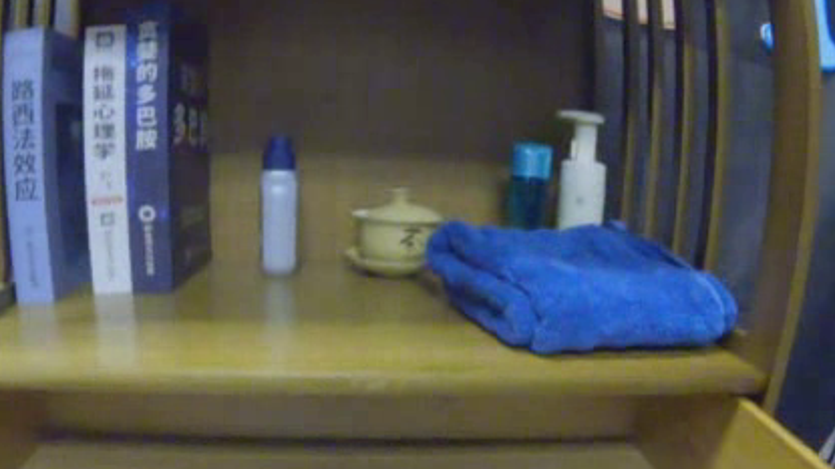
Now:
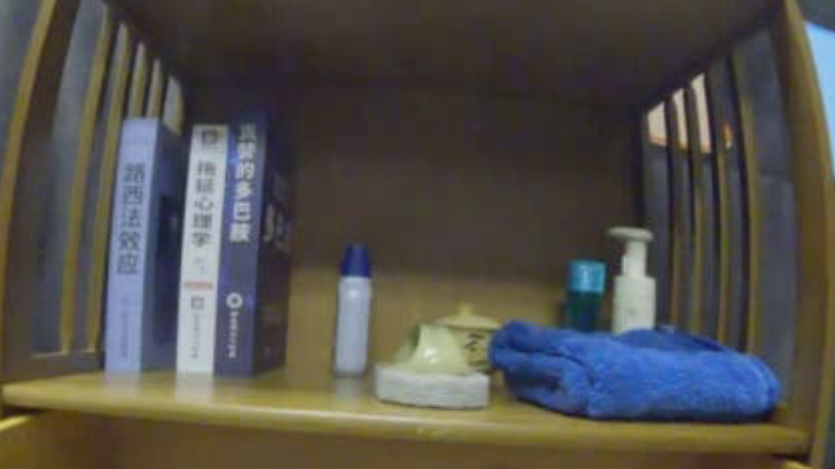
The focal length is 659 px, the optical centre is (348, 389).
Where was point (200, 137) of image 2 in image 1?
[94, 41]
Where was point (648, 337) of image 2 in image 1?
[598, 240]
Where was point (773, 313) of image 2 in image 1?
[736, 188]
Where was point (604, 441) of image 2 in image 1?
[549, 384]
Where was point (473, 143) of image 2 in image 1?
[405, 18]
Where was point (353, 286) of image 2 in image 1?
[277, 181]
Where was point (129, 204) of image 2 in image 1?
[21, 124]
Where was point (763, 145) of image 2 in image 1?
[735, 31]
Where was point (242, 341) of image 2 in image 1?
[160, 255]
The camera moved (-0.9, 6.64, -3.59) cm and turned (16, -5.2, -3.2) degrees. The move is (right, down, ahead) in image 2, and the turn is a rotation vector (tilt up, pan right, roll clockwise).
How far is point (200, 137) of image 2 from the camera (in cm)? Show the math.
In image 1: (94, 41)
Lens distortion: too large to triangulate
Estimated depth ≈ 54.8 cm
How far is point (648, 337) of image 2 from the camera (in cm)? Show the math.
In image 1: (598, 240)
Lens distortion: too large to triangulate
Estimated depth ≈ 52.8 cm
